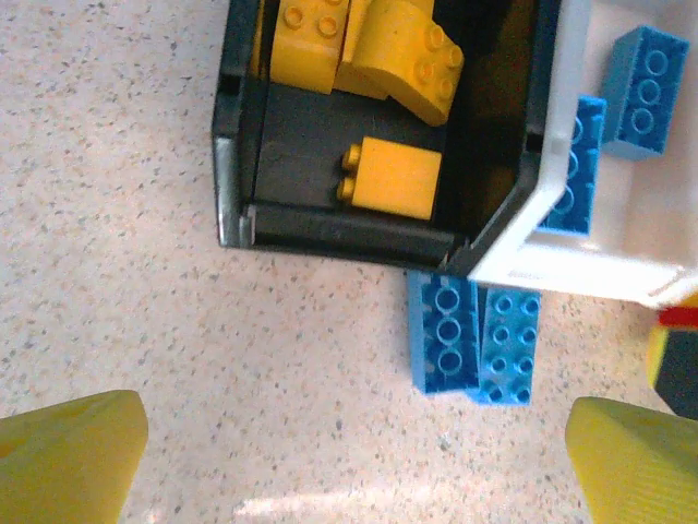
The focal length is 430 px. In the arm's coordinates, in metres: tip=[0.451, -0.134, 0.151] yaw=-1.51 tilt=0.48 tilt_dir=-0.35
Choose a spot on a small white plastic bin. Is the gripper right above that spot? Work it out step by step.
Small white plastic bin: at (556, 246)
Spot straight below the gripper: (304, 317)
Offset right in the image ≈ 0.118 m
Offset up in the image ≈ 0.038 m
Image right, in the arm's axes = (cos(yaw), sin(yaw)) = (cos(-1.51), sin(-1.51)) = (0.061, -0.998)
Image up, in the arm's axes = (-sin(yaw), cos(yaw)) = (0.998, 0.061)
Move = offset right × image right + offset up × image up = 0.118 × (0.061, -0.998) + 0.038 × (0.998, 0.061) = (0.045, -0.115) m
New position = tip + move = (0.451, -0.134) + (0.045, -0.115) = (0.496, -0.249) m
Distance to move = √(0.045² + (-0.115)²) = 0.123 m
Lined up (within 0.02 m)? 0.123 ≥ 0.02, so no
